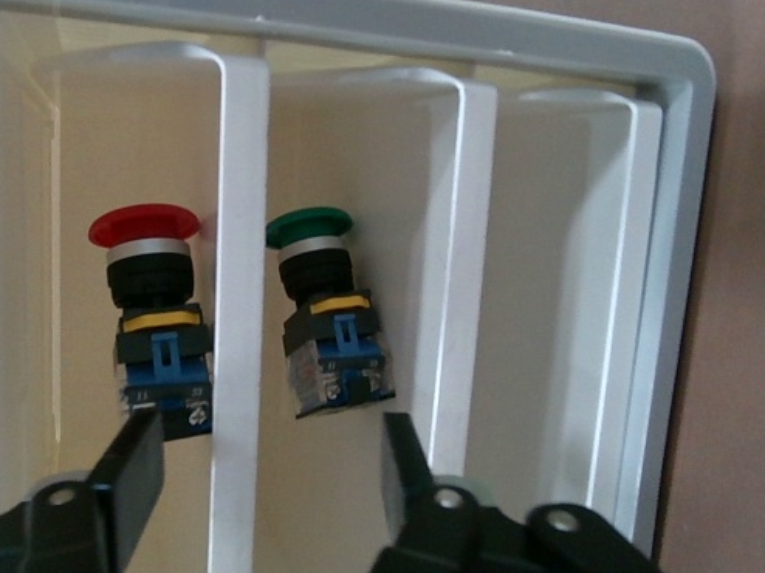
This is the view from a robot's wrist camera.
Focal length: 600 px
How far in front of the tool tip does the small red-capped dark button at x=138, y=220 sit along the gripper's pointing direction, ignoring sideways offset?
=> 1.8 inches in the pointing direction.
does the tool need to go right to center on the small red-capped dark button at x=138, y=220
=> No
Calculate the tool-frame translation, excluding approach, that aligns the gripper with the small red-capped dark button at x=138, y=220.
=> Move 1.8 inches to the left and 2.5 inches up.
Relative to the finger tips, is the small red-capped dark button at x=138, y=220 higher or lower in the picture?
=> The small red-capped dark button at x=138, y=220 is higher in the picture.
